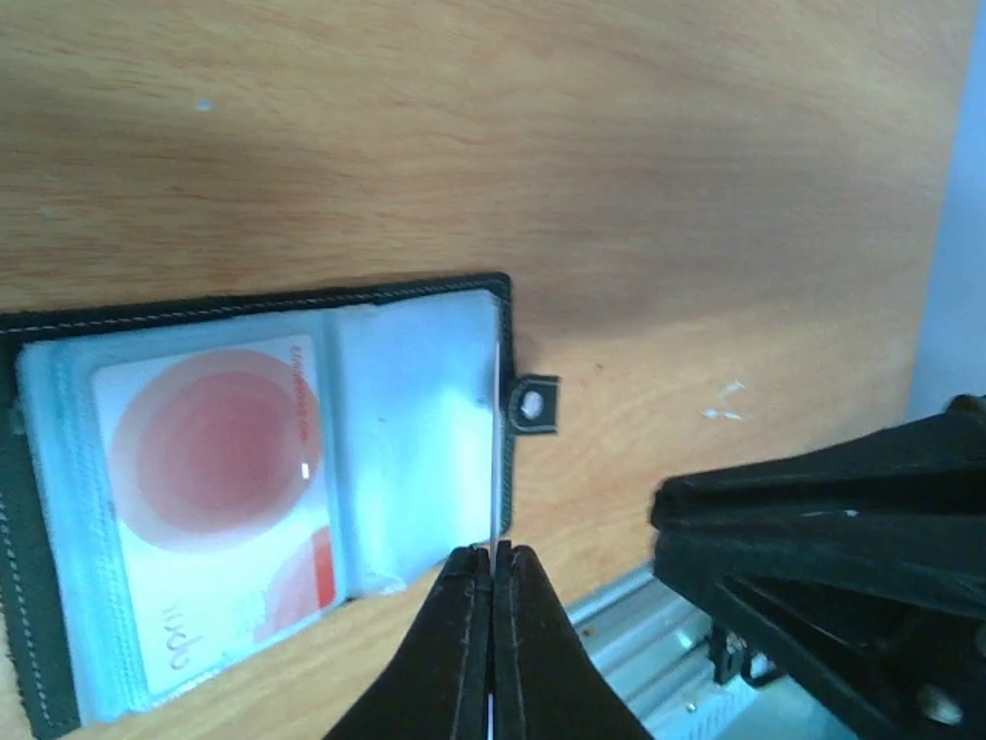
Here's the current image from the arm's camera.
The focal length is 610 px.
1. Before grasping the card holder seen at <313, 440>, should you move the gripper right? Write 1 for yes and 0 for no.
0
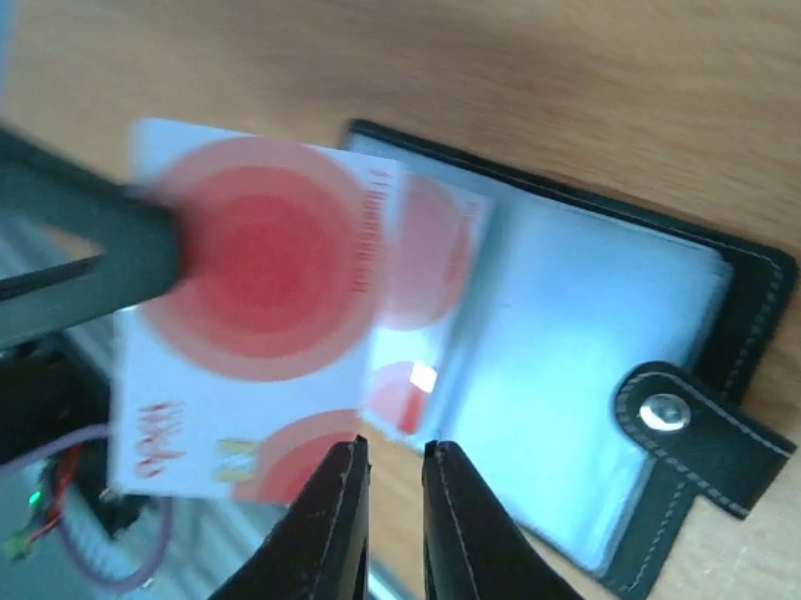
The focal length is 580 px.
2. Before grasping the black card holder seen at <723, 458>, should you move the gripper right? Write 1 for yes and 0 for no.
1
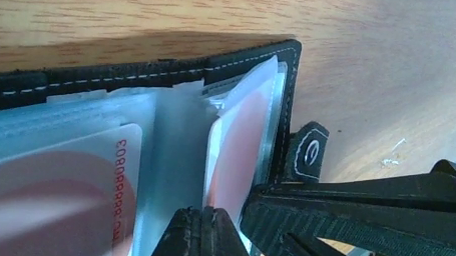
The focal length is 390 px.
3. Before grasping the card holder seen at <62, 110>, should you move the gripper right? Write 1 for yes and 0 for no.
0
